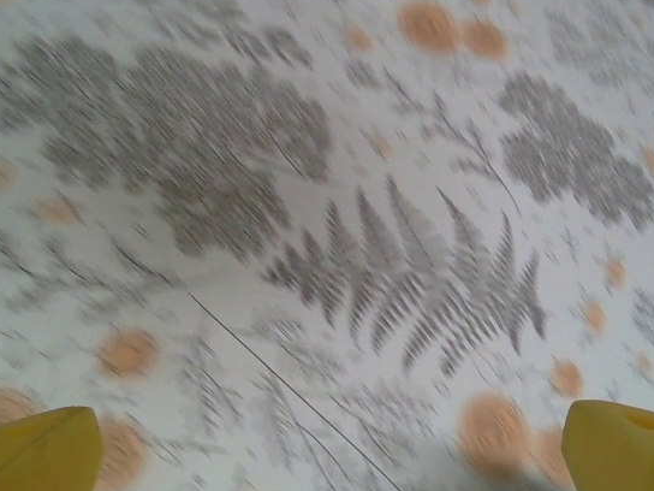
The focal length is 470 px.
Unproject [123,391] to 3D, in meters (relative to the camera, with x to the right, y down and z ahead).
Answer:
(-0.082, 0.058, 0.185)

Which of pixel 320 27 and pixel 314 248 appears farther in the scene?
pixel 320 27

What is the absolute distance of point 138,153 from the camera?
0.213 metres

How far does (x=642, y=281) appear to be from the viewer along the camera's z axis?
0.946ft

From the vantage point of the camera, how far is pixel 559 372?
0.824 feet

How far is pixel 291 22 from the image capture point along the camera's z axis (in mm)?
260

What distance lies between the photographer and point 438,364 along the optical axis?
0.230 meters

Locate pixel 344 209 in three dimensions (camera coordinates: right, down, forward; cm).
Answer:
(0.9, -1.8, 23.8)

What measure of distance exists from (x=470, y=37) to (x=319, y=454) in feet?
0.858

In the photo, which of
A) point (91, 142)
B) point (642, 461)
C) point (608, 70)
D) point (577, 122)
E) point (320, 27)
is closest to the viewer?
point (642, 461)

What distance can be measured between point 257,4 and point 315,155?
93 millimetres

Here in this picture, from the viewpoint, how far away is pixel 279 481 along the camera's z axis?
0.635ft

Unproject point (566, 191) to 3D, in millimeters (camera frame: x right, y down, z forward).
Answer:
(148, -33, 289)

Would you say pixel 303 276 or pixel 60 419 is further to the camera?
pixel 303 276

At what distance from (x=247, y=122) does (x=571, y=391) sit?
0.730ft

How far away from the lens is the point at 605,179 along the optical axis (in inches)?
11.89

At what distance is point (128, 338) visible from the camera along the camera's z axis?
19.1 centimetres

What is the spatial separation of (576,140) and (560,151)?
1.8 centimetres

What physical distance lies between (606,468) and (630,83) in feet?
1.131

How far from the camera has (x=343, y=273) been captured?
0.228m

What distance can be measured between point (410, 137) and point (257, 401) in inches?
6.34

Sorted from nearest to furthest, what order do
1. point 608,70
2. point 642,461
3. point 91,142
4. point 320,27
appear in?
point 642,461 < point 91,142 < point 320,27 < point 608,70

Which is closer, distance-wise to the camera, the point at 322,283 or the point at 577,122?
the point at 322,283
